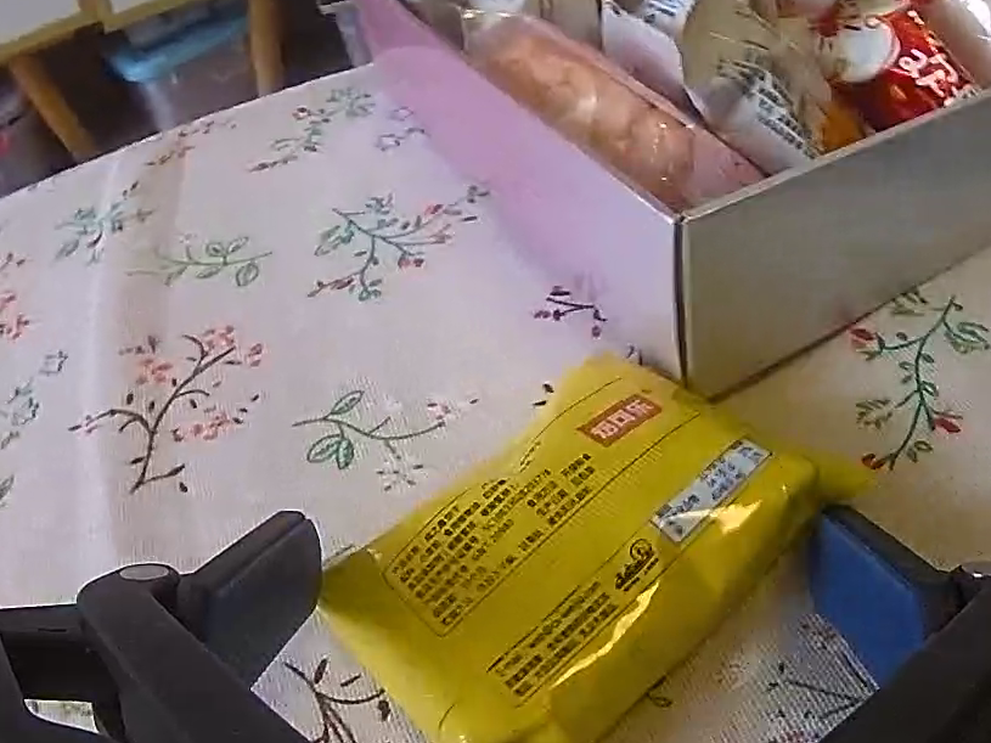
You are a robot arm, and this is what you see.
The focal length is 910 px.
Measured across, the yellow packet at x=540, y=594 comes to 0.045 meters.
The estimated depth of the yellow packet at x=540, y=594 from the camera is 0.132 meters.
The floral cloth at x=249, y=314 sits 0.232 meters from the camera.
